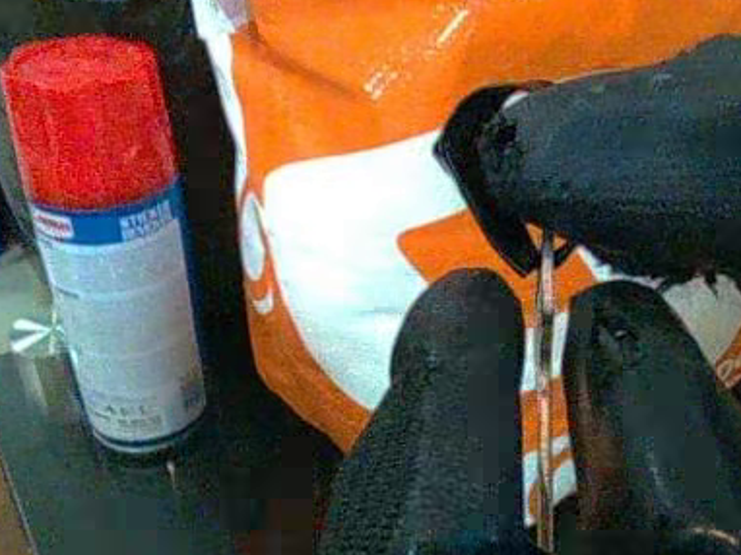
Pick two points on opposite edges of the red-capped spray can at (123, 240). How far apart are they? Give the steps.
Actual size ~ 5.7 cm
Endpoints: (43, 258), (185, 227)
Size in pixels = sqrt((185 - 43)**2 + (258 - 227)**2) = 145 px
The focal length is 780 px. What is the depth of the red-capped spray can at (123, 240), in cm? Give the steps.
Distance = focal length * actual size / size in pixels = 780 * 5.7 / 145 = 30.7 cm
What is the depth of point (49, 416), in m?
0.414
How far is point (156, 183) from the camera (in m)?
0.317
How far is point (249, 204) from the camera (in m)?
0.317
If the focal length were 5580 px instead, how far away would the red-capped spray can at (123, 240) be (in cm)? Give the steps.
Distance = focal length * actual size / size in pixels = 5580 * 5.7 / 145 = 219.4 cm
